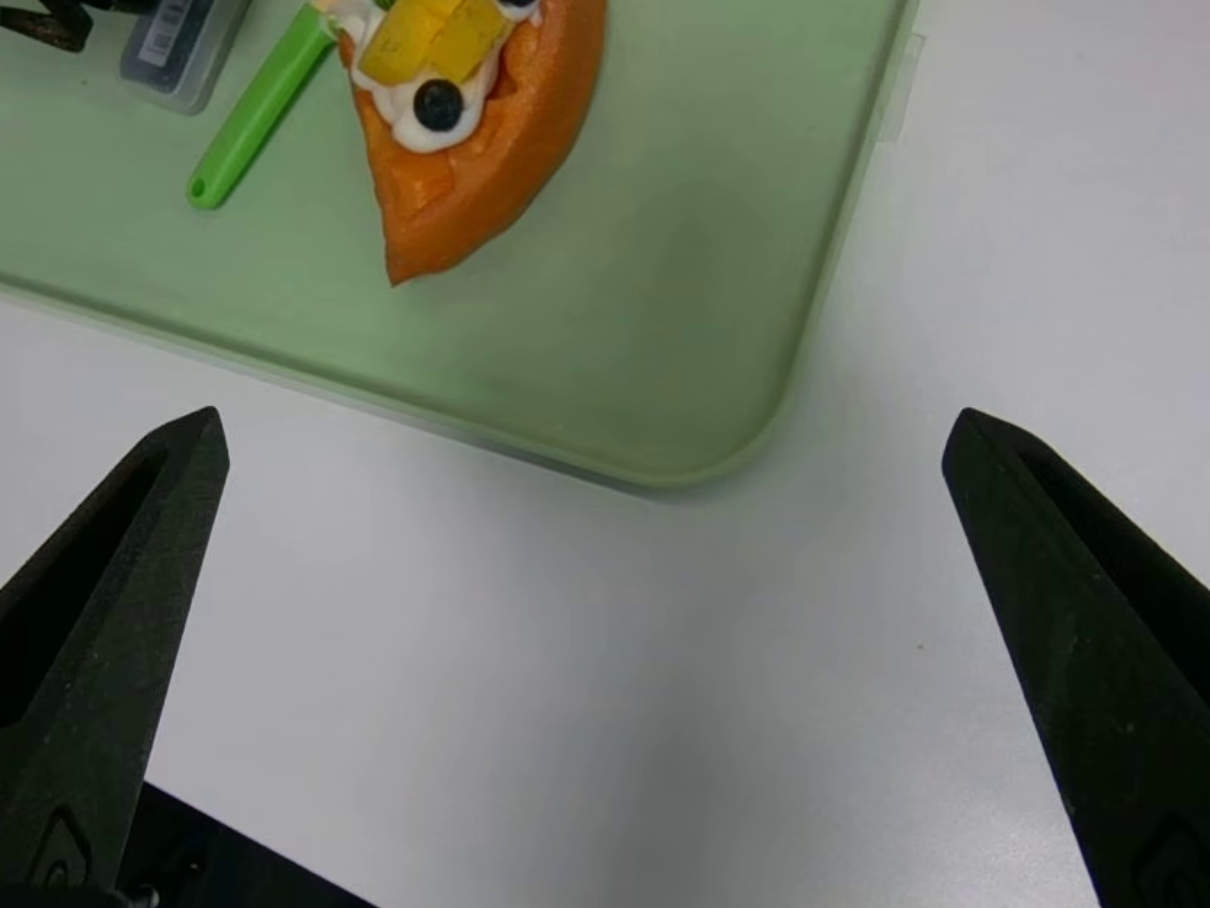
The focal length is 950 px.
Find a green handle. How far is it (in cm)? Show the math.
Location: (295, 56)
Opposite edges: (194, 204), (323, 15)
Apparent size = sqrt((323 - 194)**2 + (204 - 15)**2) = 229 px
True size ~ 7.7 cm
Distance = focal length * true size / apparent size = 950 * 7.7 / 229 = 31.9 cm
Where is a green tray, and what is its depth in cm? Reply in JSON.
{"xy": [592, 347], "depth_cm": 27.6}
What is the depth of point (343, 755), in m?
0.29
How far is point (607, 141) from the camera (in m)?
0.28
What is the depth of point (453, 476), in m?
0.29
